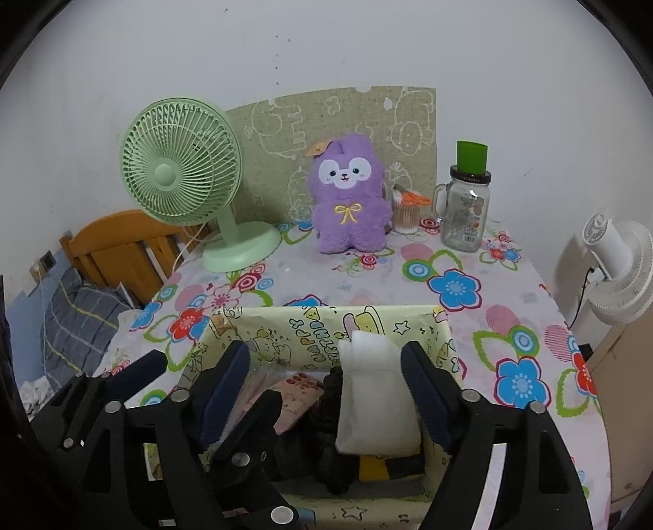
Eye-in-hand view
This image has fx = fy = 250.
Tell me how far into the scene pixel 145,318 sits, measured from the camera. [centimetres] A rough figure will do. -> The camera is 37 cm from pixel 145,318.
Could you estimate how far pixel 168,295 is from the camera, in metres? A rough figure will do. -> About 0.41 m.
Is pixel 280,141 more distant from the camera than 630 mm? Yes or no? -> No
